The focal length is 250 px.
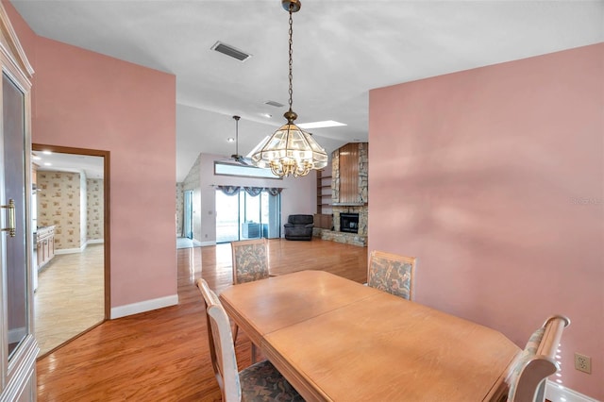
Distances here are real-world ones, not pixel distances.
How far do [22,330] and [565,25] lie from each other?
4.04m

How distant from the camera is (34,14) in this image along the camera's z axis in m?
2.22

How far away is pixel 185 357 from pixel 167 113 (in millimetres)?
2880

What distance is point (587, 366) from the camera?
1904 mm

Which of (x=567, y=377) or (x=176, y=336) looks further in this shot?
(x=176, y=336)

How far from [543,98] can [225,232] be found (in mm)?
8845

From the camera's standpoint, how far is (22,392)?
1268 millimetres

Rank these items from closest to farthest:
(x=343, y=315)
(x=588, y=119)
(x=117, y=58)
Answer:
(x=343, y=315) < (x=588, y=119) < (x=117, y=58)

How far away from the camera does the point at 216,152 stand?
838 centimetres

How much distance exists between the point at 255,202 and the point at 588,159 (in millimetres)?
8786

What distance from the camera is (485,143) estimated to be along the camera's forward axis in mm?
2432

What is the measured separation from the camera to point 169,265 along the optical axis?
3.36 metres

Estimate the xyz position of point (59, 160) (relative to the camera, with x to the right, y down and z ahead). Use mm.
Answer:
(-5002, -829, 5188)

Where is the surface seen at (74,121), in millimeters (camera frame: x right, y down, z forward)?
(-2502, -875, 2756)

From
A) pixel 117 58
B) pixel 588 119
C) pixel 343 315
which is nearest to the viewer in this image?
pixel 343 315

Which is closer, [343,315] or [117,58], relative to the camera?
[343,315]

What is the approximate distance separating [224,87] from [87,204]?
24.4 feet

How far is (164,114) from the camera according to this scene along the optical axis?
3.32 m

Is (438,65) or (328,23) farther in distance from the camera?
(438,65)

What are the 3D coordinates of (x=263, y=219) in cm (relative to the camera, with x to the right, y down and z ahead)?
(-152, 73, 998)

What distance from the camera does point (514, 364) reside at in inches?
39.3

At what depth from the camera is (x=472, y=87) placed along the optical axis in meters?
2.53

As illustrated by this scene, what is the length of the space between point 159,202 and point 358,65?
298 centimetres
